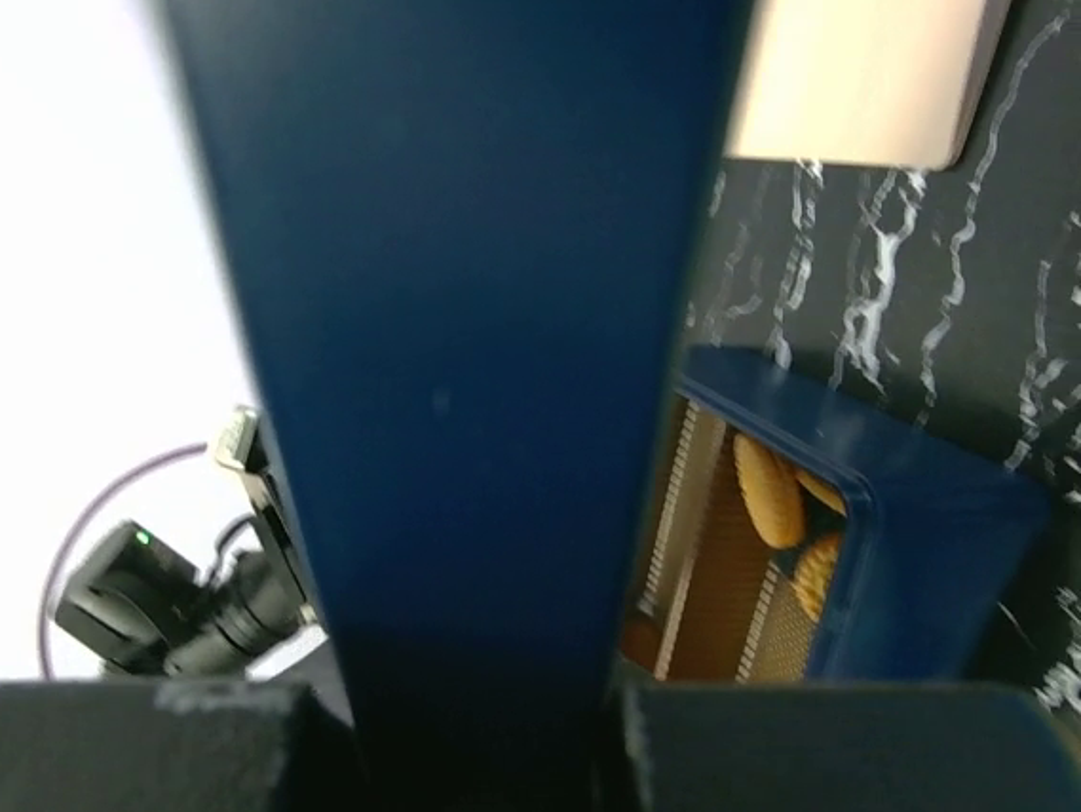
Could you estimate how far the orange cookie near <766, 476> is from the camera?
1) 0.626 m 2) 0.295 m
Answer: 2) 0.295 m
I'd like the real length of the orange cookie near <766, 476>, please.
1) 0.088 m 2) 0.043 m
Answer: 2) 0.043 m
